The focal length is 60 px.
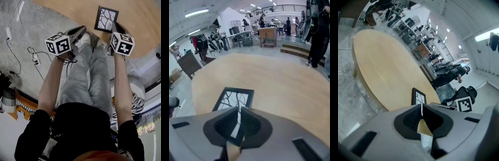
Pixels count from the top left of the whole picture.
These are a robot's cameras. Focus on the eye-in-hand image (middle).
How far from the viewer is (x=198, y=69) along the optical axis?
111.5cm

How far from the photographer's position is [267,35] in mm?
1587

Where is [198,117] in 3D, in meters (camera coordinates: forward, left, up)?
(0.046, 0.064, -0.051)

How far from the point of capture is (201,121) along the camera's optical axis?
0.042 metres

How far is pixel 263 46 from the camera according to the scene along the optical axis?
2.002 metres

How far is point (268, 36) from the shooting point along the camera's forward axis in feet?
5.201

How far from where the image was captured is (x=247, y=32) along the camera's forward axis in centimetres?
196.4

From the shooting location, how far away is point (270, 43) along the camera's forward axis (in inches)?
71.42

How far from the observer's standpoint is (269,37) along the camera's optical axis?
1612 millimetres
